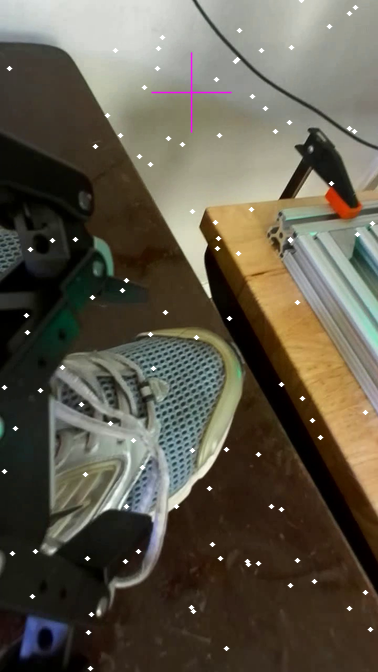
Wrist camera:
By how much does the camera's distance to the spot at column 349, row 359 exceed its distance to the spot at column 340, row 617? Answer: Approx. 12 cm
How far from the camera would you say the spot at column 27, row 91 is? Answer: Approx. 44 cm
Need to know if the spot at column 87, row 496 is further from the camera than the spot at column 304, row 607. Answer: No
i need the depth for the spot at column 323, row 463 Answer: Approx. 34 cm
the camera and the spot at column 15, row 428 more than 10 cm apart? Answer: No
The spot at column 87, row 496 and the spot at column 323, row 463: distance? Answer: Approx. 23 cm
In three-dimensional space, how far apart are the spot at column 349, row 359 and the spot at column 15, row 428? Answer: Approx. 33 cm
